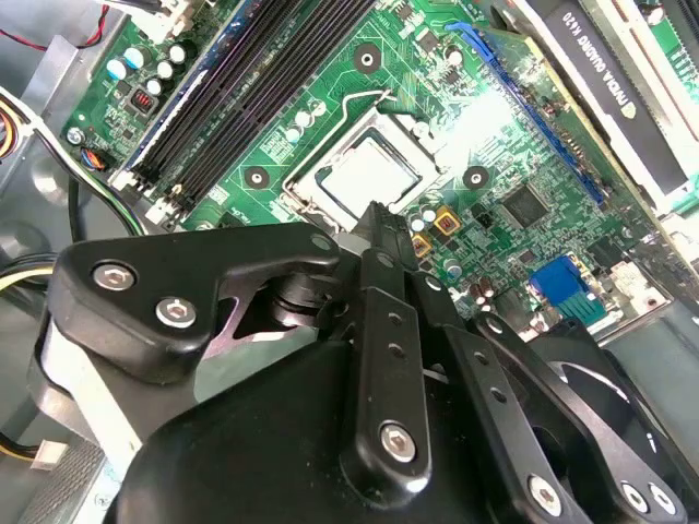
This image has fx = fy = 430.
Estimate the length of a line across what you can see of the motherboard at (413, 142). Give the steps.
True size ≈ 22.0 cm
Opposite edges: (108, 51), (656, 215)
Apparent size = √((656 − 108)² + (215 − 51)²) = 572 px
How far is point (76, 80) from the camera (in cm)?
19.4
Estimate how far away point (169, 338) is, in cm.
6.9
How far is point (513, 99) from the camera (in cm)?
18.9
